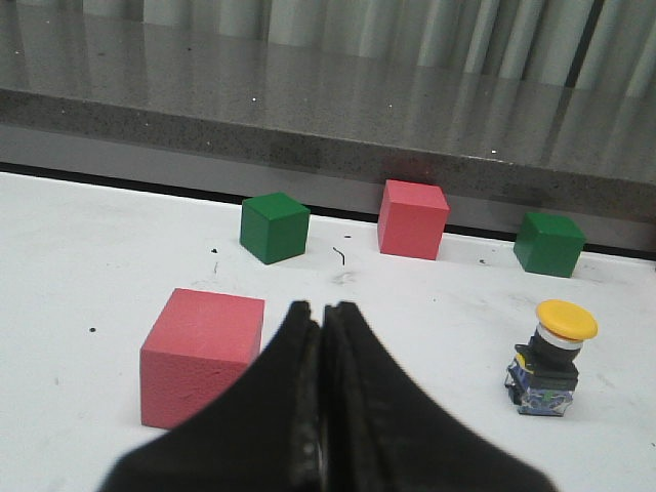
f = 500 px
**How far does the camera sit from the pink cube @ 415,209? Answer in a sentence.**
It's about 19.7 inches away.

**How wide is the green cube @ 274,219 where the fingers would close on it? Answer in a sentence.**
That'd be about 2.5 inches.

